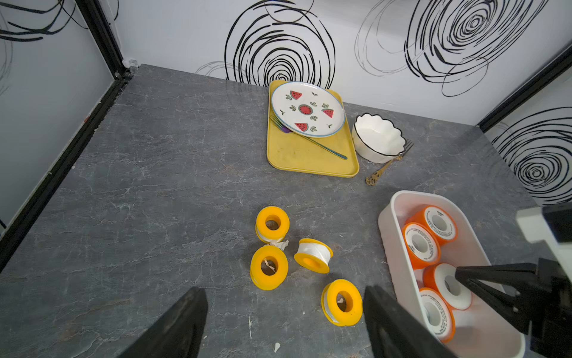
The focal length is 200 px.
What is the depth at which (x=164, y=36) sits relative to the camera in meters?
0.504

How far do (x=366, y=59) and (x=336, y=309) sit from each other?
1.929ft

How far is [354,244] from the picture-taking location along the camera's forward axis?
15.00 inches

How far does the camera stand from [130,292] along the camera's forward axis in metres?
0.276

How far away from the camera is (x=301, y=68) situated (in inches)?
22.74

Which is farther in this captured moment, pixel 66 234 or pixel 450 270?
pixel 450 270

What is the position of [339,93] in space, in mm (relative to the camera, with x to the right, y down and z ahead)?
(177, -260, 637)

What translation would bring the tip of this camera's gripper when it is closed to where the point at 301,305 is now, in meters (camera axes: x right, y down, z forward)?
(0.028, 0.131, 0.216)

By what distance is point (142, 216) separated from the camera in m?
0.332

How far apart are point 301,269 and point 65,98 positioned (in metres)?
0.568

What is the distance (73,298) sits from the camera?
261 millimetres

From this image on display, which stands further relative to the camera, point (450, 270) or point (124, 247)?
point (450, 270)

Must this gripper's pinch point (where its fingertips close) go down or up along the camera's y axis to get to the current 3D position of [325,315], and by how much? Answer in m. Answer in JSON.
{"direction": "down", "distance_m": 0.145}

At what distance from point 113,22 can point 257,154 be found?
46.0cm

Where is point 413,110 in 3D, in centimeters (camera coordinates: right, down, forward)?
(44.8, -22.8, 68.8)

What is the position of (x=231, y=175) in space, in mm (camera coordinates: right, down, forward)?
(-107, -10, 405)

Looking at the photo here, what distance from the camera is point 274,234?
336mm

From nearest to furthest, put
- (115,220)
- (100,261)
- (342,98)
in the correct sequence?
1. (100,261)
2. (115,220)
3. (342,98)

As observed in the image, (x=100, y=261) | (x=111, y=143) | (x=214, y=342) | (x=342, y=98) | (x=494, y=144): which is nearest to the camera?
(x=214, y=342)

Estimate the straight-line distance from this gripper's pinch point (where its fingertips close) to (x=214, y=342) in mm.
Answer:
248

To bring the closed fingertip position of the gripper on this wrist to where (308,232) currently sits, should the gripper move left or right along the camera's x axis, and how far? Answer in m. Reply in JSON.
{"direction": "right", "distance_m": 0.046}

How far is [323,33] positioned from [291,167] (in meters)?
0.348

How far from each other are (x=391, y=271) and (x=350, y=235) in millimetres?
88

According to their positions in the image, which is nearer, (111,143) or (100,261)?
(100,261)

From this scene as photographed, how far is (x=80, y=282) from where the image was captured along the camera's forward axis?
0.271m

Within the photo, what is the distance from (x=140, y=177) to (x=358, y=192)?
0.440 m

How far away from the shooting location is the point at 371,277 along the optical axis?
356 mm
